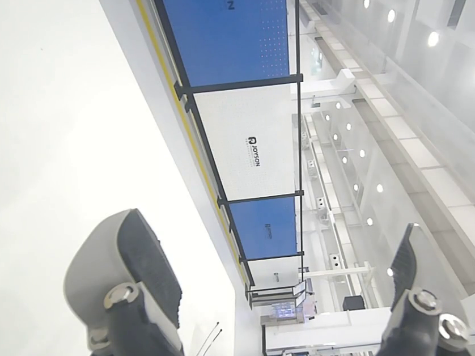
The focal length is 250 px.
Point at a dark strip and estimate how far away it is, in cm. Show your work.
Position in the image: (290, 79)
Endpoints: (182, 91), (302, 77)
Size in pixels = sqrt((302 - 182)**2 + (91 - 77)**2) = 121 px
Physical size ~ 85.1 cm
Distance = focal length * physical size / size in pixels = 250 * 85.1 / 121 = 175.8 cm
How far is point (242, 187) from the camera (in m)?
2.321
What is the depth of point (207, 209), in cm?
223.9
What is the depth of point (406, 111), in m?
4.579
